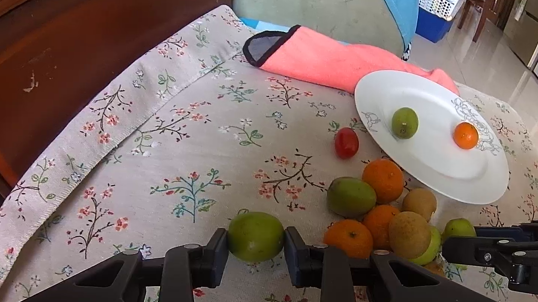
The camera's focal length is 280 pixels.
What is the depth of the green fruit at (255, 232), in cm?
15.1
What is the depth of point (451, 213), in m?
0.194
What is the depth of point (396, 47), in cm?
39.9
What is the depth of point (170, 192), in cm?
19.7
